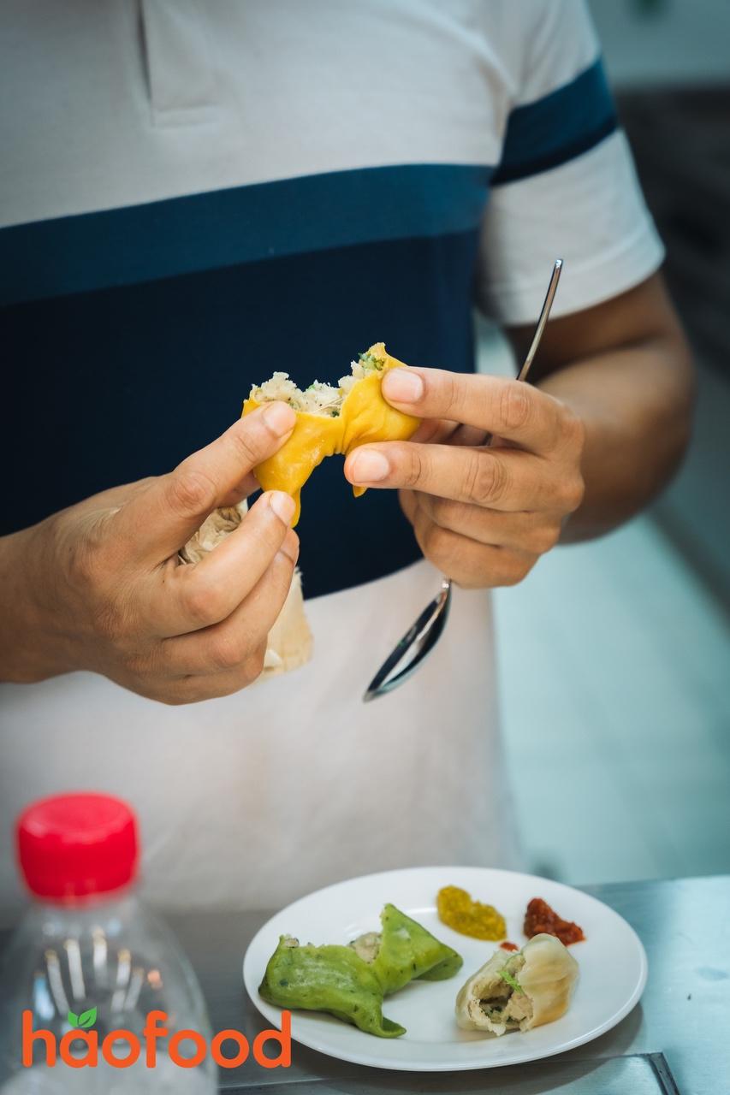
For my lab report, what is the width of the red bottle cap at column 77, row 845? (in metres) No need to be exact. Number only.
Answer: 0.04
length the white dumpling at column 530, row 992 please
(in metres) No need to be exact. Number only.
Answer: 0.05
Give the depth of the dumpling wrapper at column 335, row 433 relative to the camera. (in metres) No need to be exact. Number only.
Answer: 0.75
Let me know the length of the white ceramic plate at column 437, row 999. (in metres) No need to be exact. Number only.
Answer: 0.16
